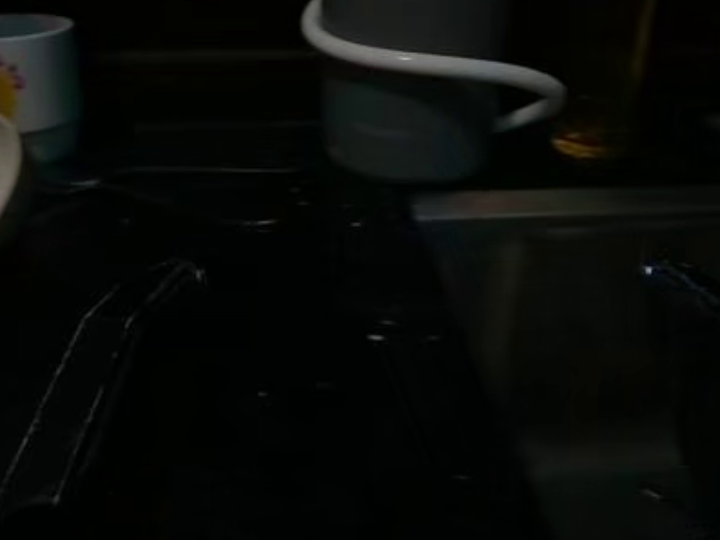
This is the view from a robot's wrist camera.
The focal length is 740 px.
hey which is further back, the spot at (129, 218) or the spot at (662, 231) The spot at (662, 231)
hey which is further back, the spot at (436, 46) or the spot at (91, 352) The spot at (436, 46)
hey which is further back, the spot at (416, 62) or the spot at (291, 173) The spot at (291, 173)
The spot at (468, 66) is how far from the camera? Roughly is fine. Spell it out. Fifteen inches
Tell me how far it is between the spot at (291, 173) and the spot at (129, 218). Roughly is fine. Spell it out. Four inches
